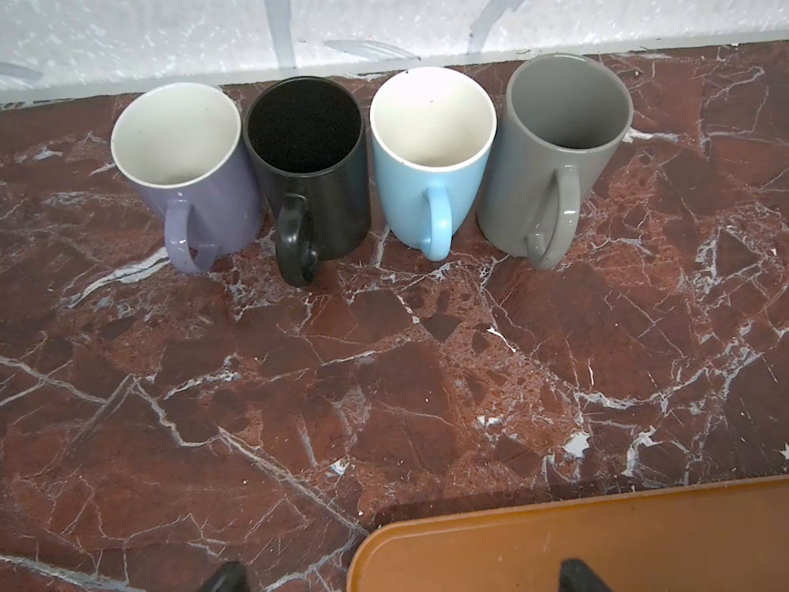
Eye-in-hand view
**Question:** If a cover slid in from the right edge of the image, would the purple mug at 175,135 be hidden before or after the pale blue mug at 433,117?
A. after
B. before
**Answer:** A

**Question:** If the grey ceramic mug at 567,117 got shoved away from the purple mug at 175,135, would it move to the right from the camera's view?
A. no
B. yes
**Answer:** B

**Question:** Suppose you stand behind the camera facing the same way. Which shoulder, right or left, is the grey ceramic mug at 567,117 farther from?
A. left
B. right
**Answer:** A

